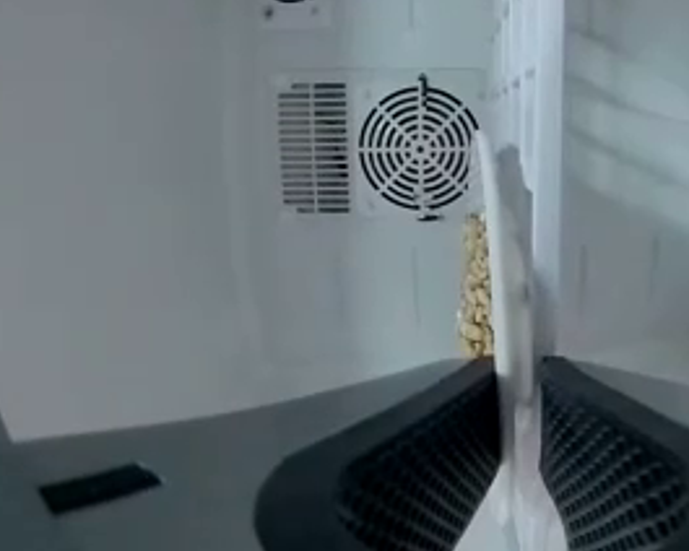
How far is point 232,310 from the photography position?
29.3 centimetres

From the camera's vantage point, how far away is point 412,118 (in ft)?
0.766

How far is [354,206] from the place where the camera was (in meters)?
0.273

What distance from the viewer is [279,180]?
11.08 inches

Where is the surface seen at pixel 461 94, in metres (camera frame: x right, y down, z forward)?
(0.067, -0.112, 0.221)

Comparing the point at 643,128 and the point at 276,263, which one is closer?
the point at 643,128

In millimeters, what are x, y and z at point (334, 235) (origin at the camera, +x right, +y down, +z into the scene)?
(-8, -27, 285)

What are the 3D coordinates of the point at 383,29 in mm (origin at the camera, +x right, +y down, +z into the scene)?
(15, -155, 226)

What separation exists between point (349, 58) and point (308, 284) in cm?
16.0

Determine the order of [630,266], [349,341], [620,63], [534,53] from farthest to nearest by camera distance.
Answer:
[349,341] > [630,266] > [620,63] > [534,53]

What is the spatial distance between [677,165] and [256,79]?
0.309 m

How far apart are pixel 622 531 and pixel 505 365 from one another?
2.00 inches

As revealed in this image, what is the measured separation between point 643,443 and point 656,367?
0.270 meters

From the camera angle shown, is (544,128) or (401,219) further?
(401,219)

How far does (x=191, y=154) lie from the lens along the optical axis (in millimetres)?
241

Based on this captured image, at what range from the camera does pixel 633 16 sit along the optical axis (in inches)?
6.90

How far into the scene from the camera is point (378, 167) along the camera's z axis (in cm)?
25.3

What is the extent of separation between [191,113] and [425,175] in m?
0.147

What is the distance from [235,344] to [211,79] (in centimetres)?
17.2

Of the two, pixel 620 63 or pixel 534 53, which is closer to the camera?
pixel 534 53

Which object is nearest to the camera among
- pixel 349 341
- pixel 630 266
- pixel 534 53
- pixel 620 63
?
pixel 534 53

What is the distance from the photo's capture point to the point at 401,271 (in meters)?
0.281

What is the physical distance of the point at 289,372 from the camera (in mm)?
331
